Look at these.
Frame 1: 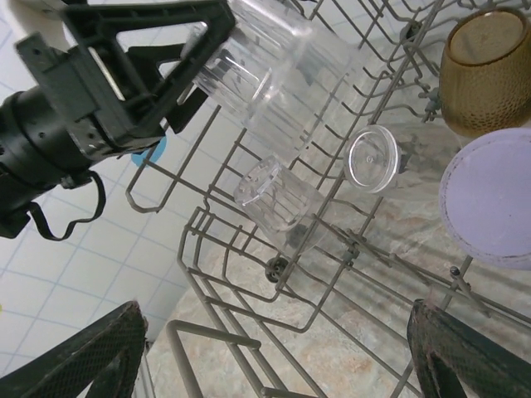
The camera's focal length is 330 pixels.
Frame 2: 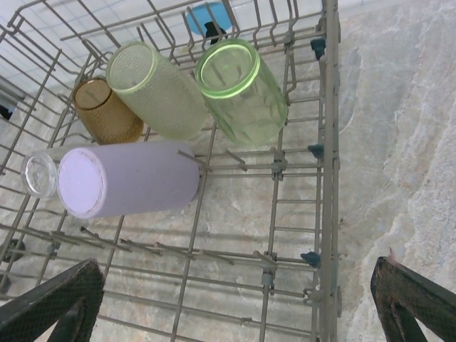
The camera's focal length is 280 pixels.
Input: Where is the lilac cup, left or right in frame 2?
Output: left
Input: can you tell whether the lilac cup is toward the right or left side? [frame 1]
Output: right
